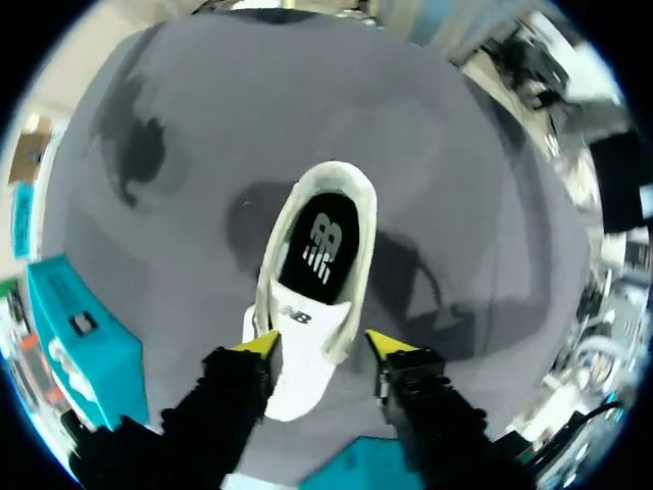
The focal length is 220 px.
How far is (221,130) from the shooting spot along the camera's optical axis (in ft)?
0.709

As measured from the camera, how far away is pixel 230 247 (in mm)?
231

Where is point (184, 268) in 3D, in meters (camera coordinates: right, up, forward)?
(-0.178, -0.024, 0.231)

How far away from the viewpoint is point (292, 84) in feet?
0.700

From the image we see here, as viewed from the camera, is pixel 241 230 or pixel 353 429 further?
pixel 353 429

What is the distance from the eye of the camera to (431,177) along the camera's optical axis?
9.09 inches

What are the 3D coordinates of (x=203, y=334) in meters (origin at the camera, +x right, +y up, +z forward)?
(-0.162, -0.113, 0.240)

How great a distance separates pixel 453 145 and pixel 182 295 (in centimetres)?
41.2

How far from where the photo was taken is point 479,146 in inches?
8.99

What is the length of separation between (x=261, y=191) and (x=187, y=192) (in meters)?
0.101

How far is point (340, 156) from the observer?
0.740 feet

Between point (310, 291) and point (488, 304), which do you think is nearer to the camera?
point (310, 291)

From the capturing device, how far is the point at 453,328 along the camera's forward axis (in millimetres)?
251

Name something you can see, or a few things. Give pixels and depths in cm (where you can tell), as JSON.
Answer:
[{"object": "white low-cut fabric sneaker", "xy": [311, 296]}, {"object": "dark grey worktop", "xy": [459, 204], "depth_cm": 23.5}, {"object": "black printed insole", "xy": [318, 250], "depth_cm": 19.4}]

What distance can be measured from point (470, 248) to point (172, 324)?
0.424 metres

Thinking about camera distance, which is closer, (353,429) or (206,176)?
(206,176)

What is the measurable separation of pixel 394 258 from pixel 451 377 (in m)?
0.234

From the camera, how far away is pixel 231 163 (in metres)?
0.221
